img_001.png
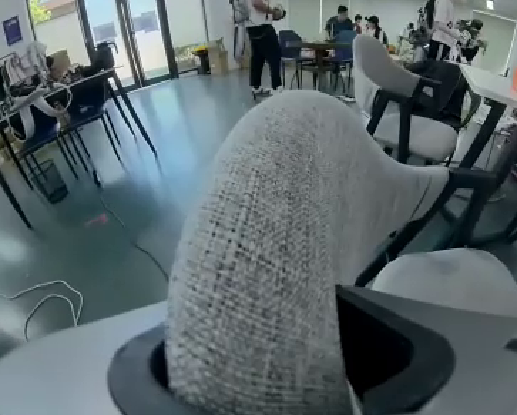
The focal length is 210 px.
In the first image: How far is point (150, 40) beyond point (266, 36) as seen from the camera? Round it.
approx. 1.5 metres

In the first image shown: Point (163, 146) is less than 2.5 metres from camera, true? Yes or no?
yes

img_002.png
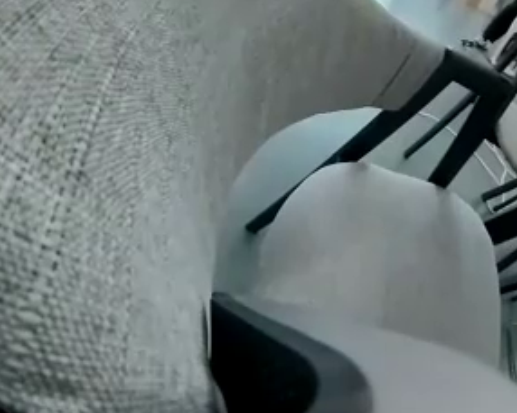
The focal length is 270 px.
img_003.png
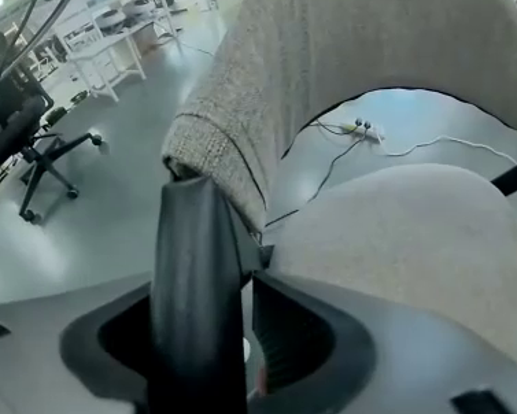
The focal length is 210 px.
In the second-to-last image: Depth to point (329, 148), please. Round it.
approx. 1.0 metres

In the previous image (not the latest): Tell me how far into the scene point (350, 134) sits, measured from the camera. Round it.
approx. 1.1 metres

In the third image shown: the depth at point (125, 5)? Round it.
approx. 1.3 metres

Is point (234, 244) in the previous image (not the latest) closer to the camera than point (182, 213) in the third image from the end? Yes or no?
yes

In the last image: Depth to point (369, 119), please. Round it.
approx. 0.9 metres

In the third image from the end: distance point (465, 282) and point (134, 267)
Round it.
approx. 1.2 metres

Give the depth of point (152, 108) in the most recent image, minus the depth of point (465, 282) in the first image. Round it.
0.8 metres

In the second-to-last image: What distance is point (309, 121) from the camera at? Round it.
approx. 1.1 metres

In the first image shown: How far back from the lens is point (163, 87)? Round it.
approx. 3.6 metres

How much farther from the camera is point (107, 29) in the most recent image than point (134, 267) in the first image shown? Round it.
0.3 metres

